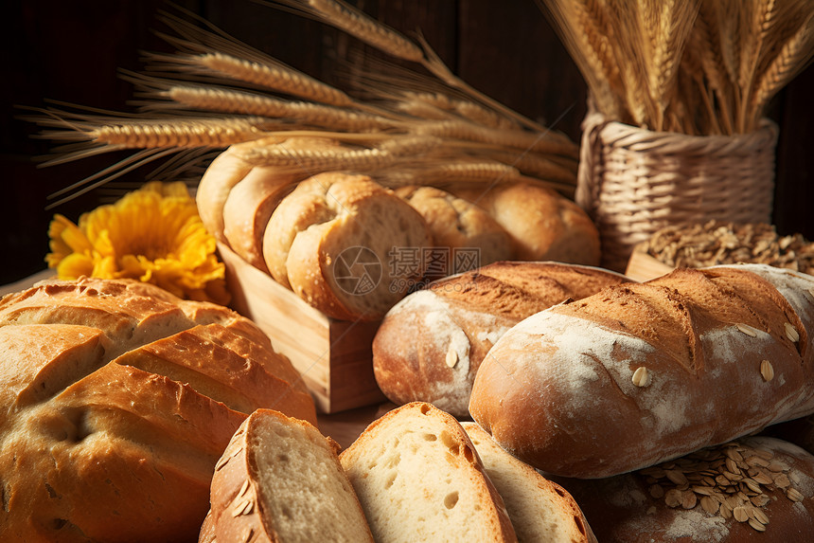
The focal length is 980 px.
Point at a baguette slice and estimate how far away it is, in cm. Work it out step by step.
Pixel: (424, 479)
Opposite edges: (362, 434), (515, 540)
Size in the image = √((515 − 362)² + (540 − 434)²) = 186 px
True size ≈ 9.0 cm
Depth = focal length × true size ÷ size in the image = 980 × 9.0 ÷ 186 = 47.4 cm
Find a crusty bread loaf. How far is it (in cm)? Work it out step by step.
Pixel: (468, 326)
Opposite edges: (377, 377), (615, 273)
Size in the image = √((615 − 377)² + (377 − 273)²) = 260 px
True size ≈ 15.7 cm
Depth = focal length × true size ÷ size in the image = 980 × 15.7 ÷ 260 = 59.2 cm
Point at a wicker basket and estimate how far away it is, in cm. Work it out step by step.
Pixel: (670, 180)
Opposite edges: (577, 190), (772, 171)
Size in the image = √((772 − 577)² + (190 − 171)²) = 196 px
True size ≈ 14.3 cm
Depth = focal length × true size ÷ size in the image = 980 × 14.3 ÷ 196 = 71.5 cm
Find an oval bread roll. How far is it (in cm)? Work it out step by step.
Pixel: (345, 244)
Opposite edges: (269, 222), (422, 267)
Size in the image = √((422 − 269)² + (267 − 222)²) = 159 px
True size ≈ 10.2 cm
Depth = focal length × true size ÷ size in the image = 980 × 10.2 ÷ 159 = 62.9 cm
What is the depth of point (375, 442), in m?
0.507
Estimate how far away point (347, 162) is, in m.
0.651
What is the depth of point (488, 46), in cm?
88.6
